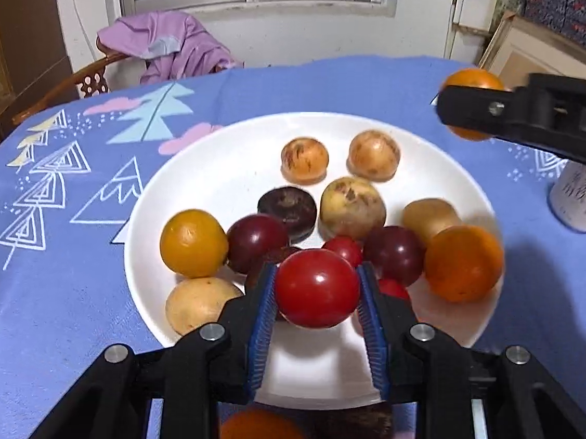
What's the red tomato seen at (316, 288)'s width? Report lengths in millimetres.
about 29 millimetres
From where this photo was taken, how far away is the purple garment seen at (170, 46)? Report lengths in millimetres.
about 804 millimetres
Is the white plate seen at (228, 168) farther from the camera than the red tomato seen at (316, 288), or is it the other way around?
the white plate
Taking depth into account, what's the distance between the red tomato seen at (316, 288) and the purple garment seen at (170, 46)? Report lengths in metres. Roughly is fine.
about 0.95 metres
